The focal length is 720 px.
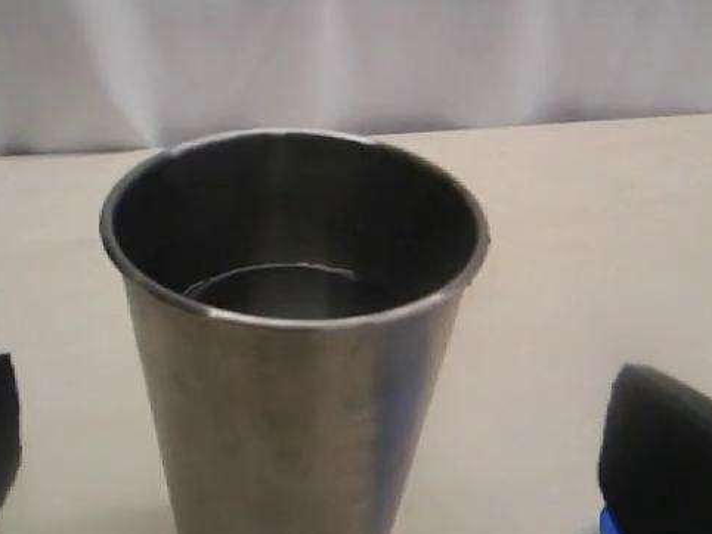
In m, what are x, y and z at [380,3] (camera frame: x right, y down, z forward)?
(0.017, -0.184, 0.507)

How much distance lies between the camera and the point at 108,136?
49.9 cm

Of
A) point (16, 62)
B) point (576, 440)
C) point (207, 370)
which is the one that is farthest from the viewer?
point (16, 62)

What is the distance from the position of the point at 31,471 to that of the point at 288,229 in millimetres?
149

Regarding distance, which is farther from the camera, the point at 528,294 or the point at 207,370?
the point at 528,294

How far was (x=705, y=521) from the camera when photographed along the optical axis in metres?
0.09

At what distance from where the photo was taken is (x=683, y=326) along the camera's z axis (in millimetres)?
381

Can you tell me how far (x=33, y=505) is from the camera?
0.861 feet

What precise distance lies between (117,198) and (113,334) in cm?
19.5

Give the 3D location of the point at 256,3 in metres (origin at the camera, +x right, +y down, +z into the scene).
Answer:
(-0.067, -0.176, 0.481)

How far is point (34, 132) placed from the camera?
0.48 m

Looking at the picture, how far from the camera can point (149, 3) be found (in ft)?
1.51

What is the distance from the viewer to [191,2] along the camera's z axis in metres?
0.47

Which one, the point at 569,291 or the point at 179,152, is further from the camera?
the point at 569,291

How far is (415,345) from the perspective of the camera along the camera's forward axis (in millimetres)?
151

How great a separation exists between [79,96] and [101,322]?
197 mm

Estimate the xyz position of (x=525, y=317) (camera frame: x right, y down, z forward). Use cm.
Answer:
(8.6, 2.6, 37.8)

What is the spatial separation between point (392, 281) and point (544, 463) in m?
0.13

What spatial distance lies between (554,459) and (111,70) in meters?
0.36

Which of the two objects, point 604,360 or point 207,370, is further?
point 604,360

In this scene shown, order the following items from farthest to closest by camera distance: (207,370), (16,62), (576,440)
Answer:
(16,62)
(576,440)
(207,370)

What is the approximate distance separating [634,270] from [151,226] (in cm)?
31.9

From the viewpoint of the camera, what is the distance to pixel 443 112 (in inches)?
22.47
